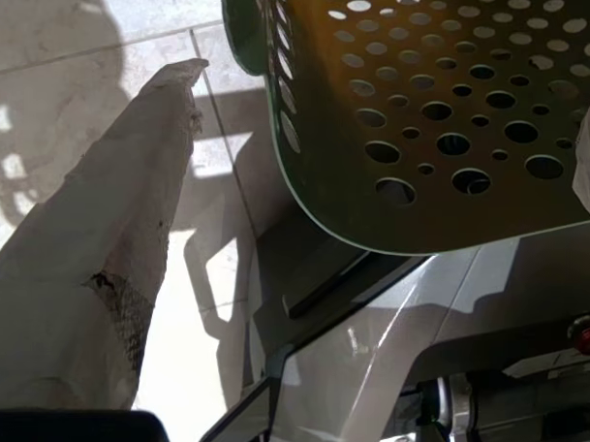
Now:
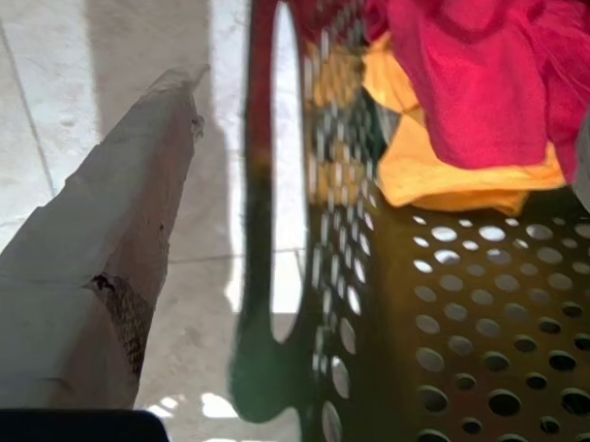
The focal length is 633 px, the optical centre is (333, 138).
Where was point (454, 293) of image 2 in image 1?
[367, 29]
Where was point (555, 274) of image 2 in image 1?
[458, 6]
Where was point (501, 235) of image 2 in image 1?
out of view
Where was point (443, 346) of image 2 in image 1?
[364, 74]
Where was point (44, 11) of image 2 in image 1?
out of view
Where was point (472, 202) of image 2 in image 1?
out of view
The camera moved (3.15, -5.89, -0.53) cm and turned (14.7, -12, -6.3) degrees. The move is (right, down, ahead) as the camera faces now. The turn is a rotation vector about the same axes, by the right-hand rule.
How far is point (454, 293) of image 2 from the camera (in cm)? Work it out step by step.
Same point in image 1: (367, 29)
Lens distortion: small
With the camera's turn undone = (367, 29) rotated by (-14.7, 12, 6.3) degrees = (506, 204)
Parallax in y = 204 − 293 = -89 px
Pixels from centre = 204 − 138 = 66 px
Depth = (focal length × move down − pixels from centre × move ahead) ÷ parallax = (633 × (-5.89) − 66 × (-0.53)) ÷ (-89) = (-3728.37 − (-34.98)) ÷ (-89) = -3693.39 ÷ (-89) = 41.5 cm
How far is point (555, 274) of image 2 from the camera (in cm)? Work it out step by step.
Same point in image 1: (458, 6)
Lens distortion: small
With the camera's turn undone = (458, 6) rotated by (-14.7, 12, 6.3) degrees = (606, 190)
Parallax in y = 190 − 274 = -84 px
Pixels from centre = 190 − 138 = 52 px
Depth = (focal length × move down − pixels from centre × move ahead) ÷ parallax = (633 × (-5.89) − 52 × (-0.53)) ÷ (-84) = (-3728.37 − (-27.56)) ÷ (-84) = -3700.81 ÷ (-84) = 44.1 cm
